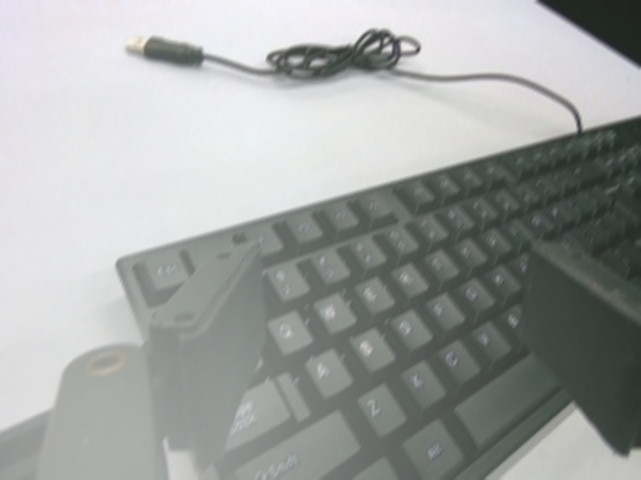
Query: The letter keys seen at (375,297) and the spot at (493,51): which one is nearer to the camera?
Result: letter keys seen at (375,297)
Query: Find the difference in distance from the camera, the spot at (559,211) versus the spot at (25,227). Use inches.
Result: 1.8
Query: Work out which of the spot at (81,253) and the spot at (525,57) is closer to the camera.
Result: spot at (81,253)
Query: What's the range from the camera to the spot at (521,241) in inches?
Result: 8.2
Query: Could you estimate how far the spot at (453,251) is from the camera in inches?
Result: 7.7
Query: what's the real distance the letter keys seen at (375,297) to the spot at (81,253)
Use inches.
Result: 4.7
